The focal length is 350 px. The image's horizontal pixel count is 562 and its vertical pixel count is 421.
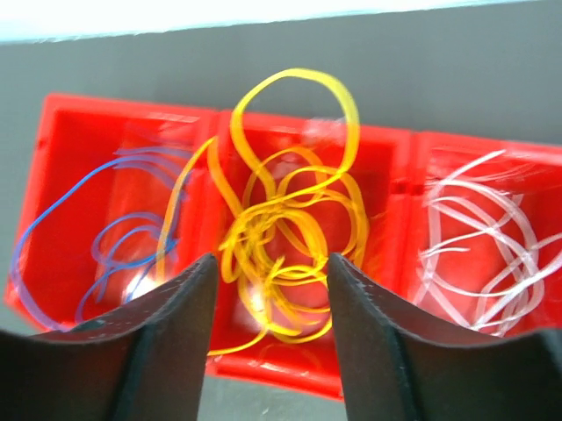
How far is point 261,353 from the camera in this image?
0.797 ft

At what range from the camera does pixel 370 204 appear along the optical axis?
0.836 feet

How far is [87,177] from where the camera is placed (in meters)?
0.264

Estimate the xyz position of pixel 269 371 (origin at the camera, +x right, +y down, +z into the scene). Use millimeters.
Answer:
(-8, 107, 231)

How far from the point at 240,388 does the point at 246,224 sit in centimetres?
13.4

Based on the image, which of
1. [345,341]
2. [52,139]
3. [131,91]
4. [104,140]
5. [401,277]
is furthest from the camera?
[131,91]

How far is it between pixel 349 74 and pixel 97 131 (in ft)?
0.679

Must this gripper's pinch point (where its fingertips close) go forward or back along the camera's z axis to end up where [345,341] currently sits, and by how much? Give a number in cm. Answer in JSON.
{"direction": "back", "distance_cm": 4.5}

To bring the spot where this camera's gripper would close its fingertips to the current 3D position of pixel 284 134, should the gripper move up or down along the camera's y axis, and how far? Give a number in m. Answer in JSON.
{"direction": "up", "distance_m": 0.069}

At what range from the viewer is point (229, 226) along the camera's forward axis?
237 mm

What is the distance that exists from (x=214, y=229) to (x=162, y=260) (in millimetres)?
100

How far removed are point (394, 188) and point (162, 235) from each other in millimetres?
190

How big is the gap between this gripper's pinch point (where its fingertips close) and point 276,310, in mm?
136

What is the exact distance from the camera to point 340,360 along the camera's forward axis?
4.41 inches

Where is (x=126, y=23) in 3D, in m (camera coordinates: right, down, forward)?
(-0.145, -0.178, 0.319)

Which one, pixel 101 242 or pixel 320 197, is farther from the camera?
pixel 101 242

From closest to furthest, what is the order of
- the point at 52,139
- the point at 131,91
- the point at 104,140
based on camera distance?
the point at 52,139, the point at 104,140, the point at 131,91

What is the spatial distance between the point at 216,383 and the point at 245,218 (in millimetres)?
140

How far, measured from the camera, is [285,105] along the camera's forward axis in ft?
0.957

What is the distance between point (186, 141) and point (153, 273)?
113mm

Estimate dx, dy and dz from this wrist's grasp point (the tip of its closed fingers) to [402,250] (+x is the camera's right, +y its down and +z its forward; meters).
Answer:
(0.073, 0.001, 0.045)

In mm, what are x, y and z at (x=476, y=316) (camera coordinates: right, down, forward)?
(147, 77, 255)

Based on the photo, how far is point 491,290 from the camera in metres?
0.256

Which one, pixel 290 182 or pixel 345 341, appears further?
pixel 290 182

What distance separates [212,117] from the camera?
0.701 ft

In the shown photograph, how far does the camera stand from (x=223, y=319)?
0.258 metres

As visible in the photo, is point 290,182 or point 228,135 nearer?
point 228,135
